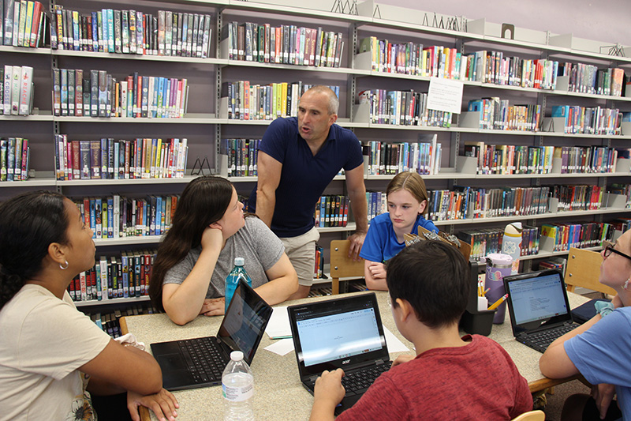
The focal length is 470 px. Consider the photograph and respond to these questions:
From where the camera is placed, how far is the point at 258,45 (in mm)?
3287

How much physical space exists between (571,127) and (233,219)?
13.6 ft

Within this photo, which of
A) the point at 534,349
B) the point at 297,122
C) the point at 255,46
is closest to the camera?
the point at 534,349

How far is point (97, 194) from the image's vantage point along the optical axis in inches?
128

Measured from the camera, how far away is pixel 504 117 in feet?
14.3

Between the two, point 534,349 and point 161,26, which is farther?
point 161,26

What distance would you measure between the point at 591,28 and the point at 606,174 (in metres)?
1.60

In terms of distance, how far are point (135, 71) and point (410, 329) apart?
286 centimetres

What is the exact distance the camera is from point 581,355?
1.38 meters

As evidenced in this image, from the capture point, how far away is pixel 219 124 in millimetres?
3459

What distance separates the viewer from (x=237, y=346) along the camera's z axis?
1.50m

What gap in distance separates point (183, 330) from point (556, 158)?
14.0 feet

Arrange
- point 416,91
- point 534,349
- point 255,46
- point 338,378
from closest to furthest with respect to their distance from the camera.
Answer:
point 338,378, point 534,349, point 255,46, point 416,91

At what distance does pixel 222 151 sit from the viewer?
3.48 metres

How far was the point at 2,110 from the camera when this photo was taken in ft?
8.95

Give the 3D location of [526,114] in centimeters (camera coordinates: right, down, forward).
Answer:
(202, -92, 448)

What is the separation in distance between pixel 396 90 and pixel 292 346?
3.08 m

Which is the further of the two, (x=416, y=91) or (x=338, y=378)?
(x=416, y=91)

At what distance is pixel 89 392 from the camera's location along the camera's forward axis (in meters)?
1.44

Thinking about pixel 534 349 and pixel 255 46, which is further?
pixel 255 46

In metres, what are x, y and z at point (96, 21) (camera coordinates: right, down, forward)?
(-1.33, -1.15, 2.85)

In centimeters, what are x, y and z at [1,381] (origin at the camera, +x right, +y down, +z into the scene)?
(-76, 41, 113)

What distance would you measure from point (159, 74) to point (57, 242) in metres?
2.36
